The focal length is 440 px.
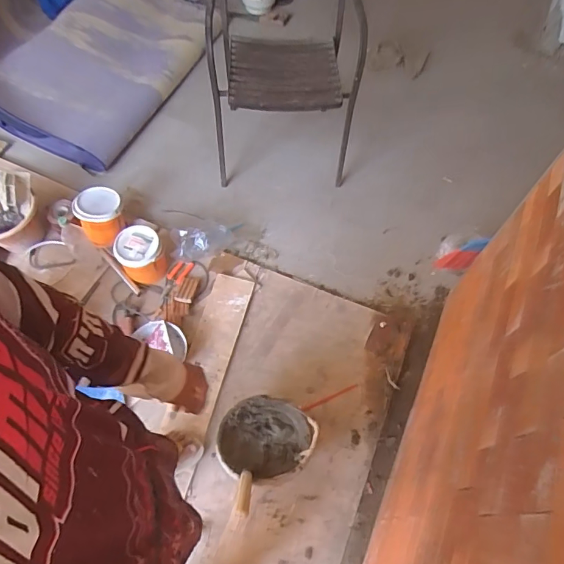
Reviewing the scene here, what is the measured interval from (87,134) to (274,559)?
1.728 m

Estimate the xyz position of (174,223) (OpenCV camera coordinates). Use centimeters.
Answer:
(-42.5, -23.2, 173.4)

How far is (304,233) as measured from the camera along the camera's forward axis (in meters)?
1.752

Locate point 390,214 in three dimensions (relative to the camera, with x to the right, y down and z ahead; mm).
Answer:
(461, -288, 1862)

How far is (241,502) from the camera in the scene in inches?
42.56

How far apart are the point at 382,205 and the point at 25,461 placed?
176.5 cm

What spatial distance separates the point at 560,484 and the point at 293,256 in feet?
4.046

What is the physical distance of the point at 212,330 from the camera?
1.475m

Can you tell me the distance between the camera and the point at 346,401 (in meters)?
1.423

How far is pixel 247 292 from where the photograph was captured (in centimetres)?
158.9

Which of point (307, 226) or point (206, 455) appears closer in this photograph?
point (206, 455)

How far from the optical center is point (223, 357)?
143.1cm

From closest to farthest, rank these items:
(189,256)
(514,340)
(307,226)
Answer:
(514,340), (189,256), (307,226)

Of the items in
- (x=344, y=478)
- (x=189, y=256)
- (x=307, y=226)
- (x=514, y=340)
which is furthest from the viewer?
(x=307, y=226)

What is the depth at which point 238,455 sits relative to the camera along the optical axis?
1191 mm

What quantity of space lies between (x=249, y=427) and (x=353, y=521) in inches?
16.22

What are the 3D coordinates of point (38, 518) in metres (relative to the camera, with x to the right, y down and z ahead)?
(-0.137, 0.133, 0.247)

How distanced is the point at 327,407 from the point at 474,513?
2.417ft

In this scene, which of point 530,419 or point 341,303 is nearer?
point 530,419

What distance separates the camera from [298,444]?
124.3cm

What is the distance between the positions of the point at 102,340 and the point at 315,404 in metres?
0.994

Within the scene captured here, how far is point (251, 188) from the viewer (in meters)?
1.809

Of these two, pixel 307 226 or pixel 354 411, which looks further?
pixel 307 226
